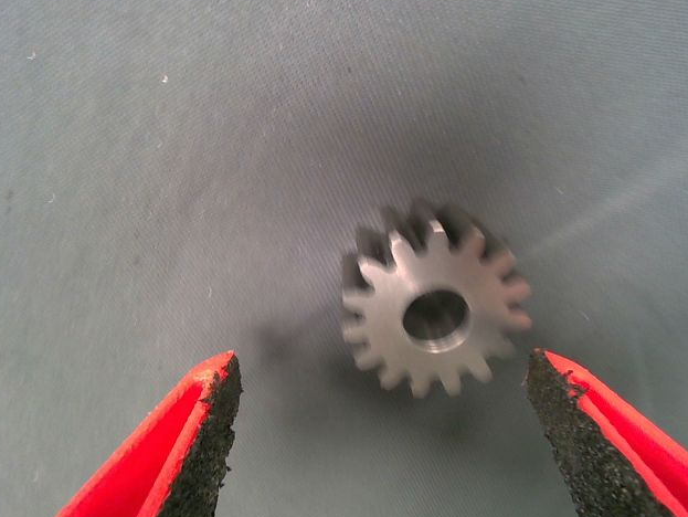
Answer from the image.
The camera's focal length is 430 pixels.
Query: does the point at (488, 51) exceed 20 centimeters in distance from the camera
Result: no
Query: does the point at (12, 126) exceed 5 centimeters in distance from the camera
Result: yes
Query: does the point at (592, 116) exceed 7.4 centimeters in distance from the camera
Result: yes
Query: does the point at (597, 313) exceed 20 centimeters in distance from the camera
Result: no
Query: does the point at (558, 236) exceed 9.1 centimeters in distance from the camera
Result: yes
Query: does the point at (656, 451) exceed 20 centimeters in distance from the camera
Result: no
